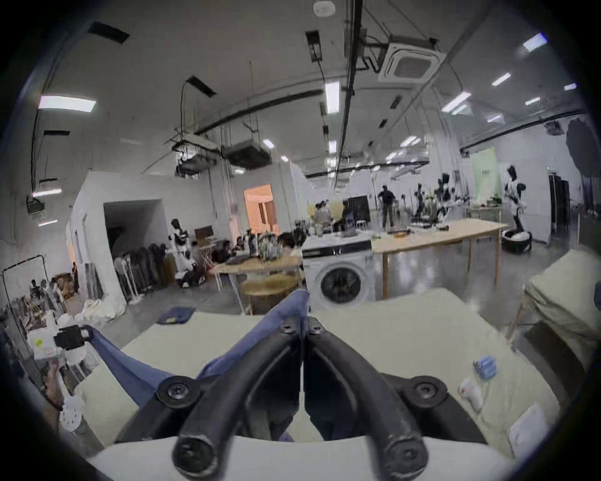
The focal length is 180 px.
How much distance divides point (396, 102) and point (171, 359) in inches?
359.21

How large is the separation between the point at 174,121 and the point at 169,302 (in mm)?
5833

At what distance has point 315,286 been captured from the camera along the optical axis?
1.508 metres

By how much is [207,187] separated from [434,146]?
27.235 feet

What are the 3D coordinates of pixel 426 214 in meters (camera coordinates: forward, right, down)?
(5.292, 4.493, -0.926)

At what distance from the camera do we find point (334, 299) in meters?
1.525

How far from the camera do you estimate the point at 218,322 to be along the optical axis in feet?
3.308

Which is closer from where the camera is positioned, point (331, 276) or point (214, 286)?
point (331, 276)

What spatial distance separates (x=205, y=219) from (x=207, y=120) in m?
3.563

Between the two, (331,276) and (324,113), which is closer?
(331,276)

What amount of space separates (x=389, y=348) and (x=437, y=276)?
2433 millimetres

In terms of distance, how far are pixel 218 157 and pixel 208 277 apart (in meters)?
4.333

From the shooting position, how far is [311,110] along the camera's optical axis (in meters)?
5.789

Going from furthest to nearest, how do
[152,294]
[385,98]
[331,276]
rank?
[385,98] → [152,294] → [331,276]

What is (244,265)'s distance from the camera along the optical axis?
174.2 cm

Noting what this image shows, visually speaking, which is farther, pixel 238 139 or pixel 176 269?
pixel 238 139

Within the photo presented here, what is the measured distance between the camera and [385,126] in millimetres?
7075

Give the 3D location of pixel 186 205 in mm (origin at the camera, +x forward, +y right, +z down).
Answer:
(4972, -3716, -1131)

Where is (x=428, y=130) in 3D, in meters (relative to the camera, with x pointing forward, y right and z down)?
(4.435, 4.528, -3.927)

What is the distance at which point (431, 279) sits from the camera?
2.236m

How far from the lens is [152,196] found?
372.6 centimetres

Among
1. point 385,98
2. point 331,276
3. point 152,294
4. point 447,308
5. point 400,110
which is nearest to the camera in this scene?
point 447,308

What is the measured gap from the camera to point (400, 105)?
5.370m
